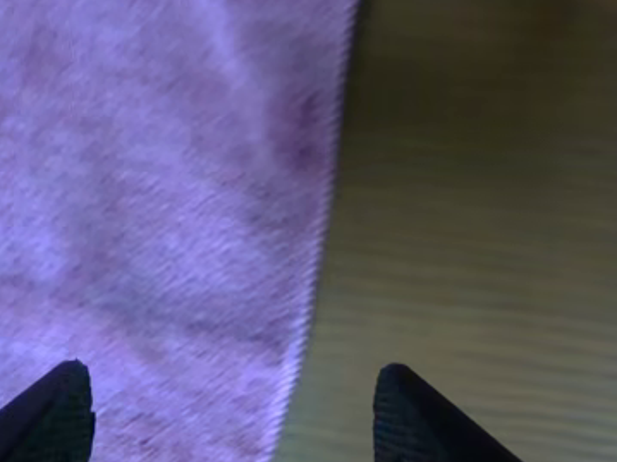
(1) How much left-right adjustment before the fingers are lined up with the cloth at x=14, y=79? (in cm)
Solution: left 6.1
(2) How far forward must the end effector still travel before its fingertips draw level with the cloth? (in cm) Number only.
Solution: 8.6
